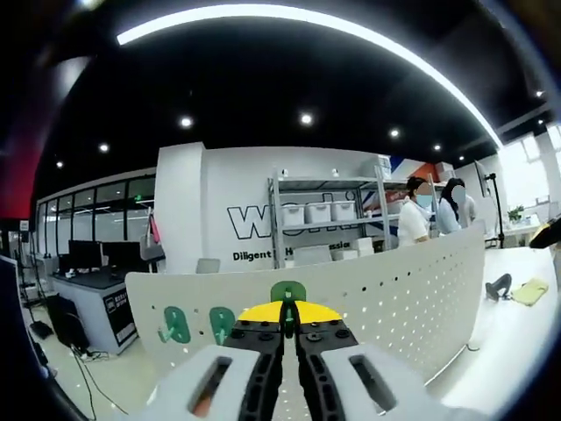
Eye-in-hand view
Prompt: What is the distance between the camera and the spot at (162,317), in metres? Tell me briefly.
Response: Around 0.14 metres.

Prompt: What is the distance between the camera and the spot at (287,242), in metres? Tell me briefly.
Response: Around 2.61 metres.

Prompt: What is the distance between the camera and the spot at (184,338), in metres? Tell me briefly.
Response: Around 0.14 metres.

